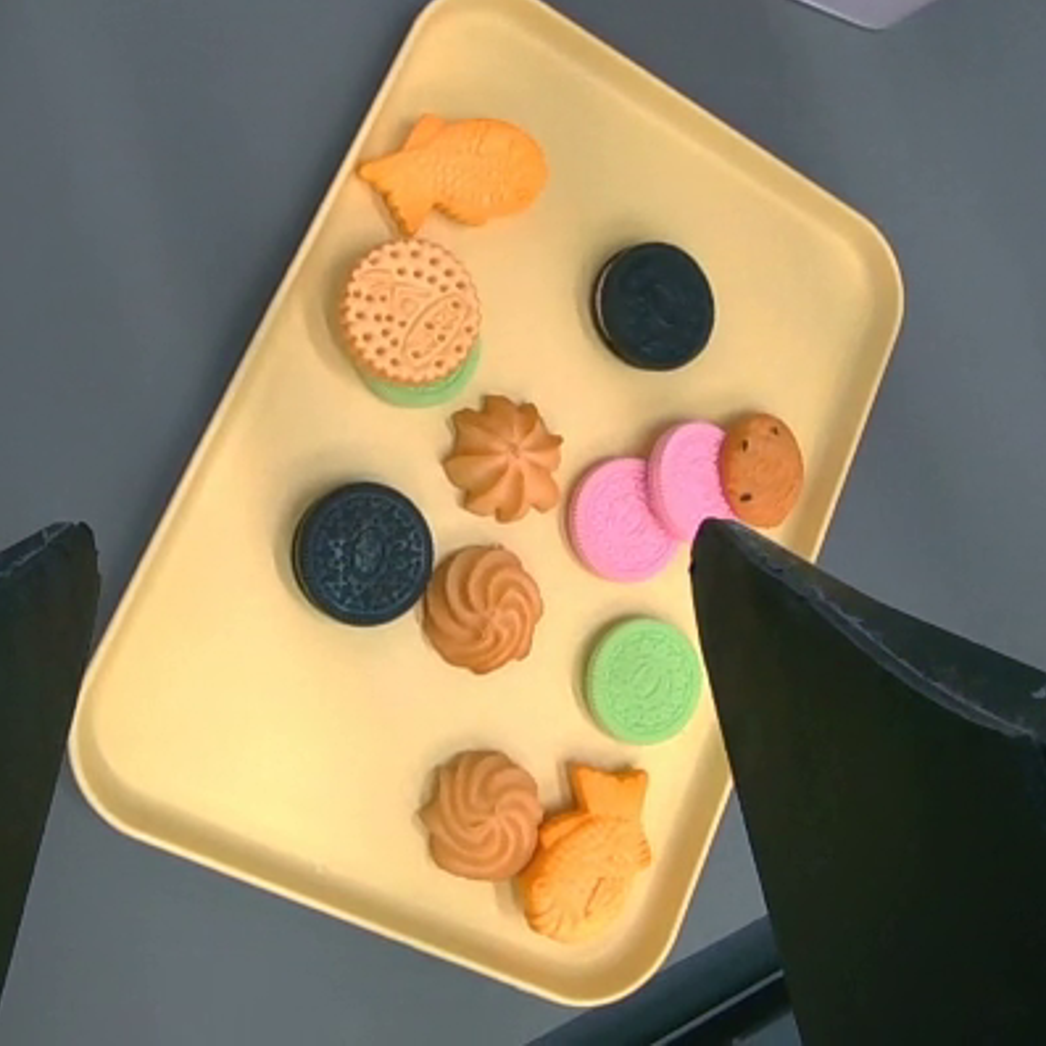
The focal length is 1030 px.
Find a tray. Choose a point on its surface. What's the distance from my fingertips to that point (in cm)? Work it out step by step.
Where the fingertips would meet: pixel (391, 548), depth ≈ 14.9 cm
Tray: pixel (262, 741), depth ≈ 32.3 cm
Forward = object depth - fingertip depth = 32.3 - 14.9 = 17.4 cm
Right of the fingertips ≈ -4.0 cm
Down from the fingertips ≈ 8.3 cm
Distance = √(forward² + right² + down²) = √(17.4² + (-4.0)² + 8.3²) = 19.7 cm
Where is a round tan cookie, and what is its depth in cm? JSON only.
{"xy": [760, 465], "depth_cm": 37.0}
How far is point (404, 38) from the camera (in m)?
0.358
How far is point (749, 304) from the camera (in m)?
0.391
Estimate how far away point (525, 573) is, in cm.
34.9
